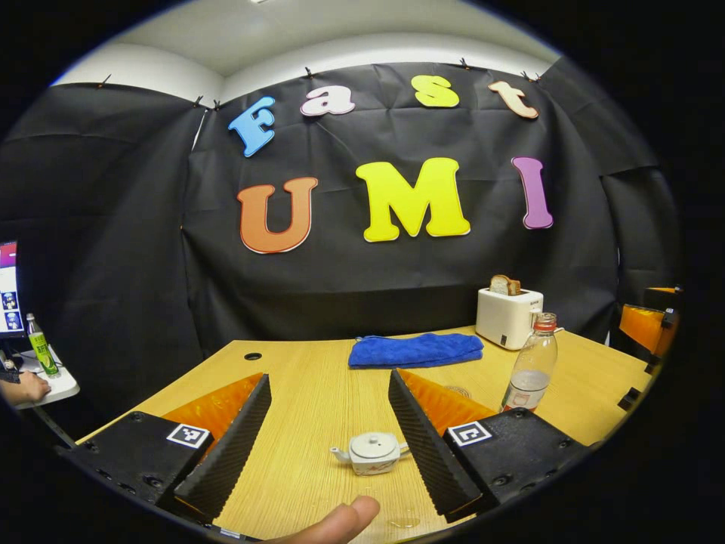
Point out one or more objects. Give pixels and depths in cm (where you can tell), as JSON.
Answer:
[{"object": "water bottle", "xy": [531, 363]}, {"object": "wooden table", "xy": [305, 385], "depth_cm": 44.9}, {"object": "white toaster", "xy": [507, 315], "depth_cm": 52.1}, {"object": "small white teapot", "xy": [375, 452]}, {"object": "blue cloth", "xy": [415, 350], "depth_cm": 55.1}]

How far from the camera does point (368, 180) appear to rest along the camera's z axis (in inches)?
28.77

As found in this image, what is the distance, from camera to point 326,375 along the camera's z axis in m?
0.502

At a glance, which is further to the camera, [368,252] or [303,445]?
[368,252]

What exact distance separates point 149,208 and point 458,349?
109.8 centimetres

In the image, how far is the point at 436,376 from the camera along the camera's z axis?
0.460 m

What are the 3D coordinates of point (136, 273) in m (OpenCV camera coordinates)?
(-0.735, 0.003, 0.530)

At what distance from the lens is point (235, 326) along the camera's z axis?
769mm

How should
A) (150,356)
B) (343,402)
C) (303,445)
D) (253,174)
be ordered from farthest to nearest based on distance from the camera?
(253,174), (150,356), (343,402), (303,445)

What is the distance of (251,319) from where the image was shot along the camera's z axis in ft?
2.501

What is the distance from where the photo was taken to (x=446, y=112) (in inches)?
27.63

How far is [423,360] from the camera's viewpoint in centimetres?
51.8

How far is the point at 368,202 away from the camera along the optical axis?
0.731m

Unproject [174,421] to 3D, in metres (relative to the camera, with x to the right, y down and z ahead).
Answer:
(-0.077, 0.073, 0.059)

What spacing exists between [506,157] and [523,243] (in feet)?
1.184

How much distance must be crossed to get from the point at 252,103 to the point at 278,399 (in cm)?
131.1

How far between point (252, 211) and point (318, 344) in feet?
1.854

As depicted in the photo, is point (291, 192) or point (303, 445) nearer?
point (303, 445)
